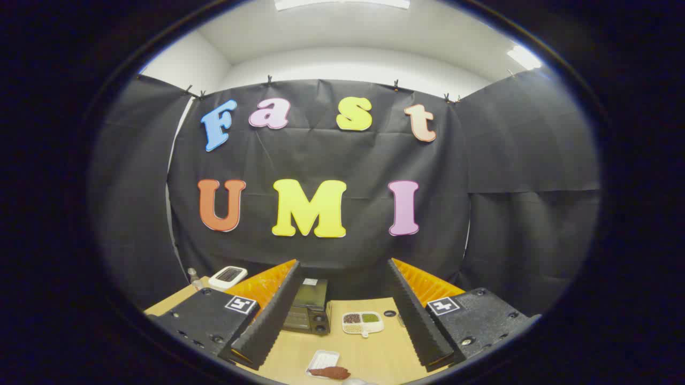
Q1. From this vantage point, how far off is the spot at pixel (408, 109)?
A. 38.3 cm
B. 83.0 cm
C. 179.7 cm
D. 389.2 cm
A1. B

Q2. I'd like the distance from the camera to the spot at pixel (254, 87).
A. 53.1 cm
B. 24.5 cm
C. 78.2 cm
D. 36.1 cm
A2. C

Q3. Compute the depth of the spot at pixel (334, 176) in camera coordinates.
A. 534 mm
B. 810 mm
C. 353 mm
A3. B

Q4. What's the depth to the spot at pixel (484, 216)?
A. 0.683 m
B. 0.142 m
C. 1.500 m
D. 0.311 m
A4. A

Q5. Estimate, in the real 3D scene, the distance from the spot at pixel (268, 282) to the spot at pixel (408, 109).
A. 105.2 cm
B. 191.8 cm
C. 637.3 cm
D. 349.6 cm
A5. A

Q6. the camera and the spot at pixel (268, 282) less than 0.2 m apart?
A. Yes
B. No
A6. A

